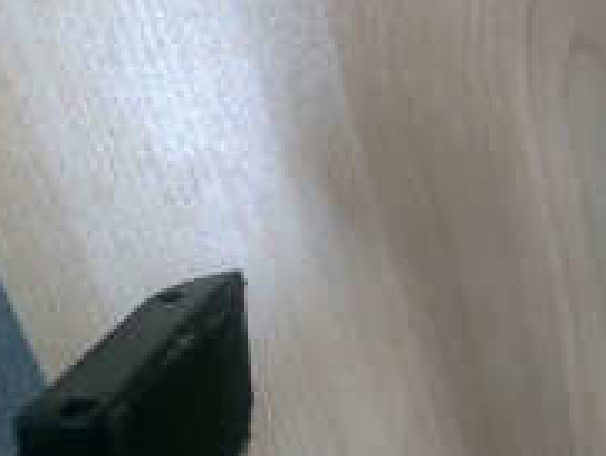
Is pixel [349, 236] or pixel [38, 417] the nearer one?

Pixel [38, 417]

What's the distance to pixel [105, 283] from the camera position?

Approximately 161 millimeters

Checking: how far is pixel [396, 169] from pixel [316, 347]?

Approximately 42 millimeters

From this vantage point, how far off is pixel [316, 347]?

Approximately 159 millimeters

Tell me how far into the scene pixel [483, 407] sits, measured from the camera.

Approximately 157 millimeters

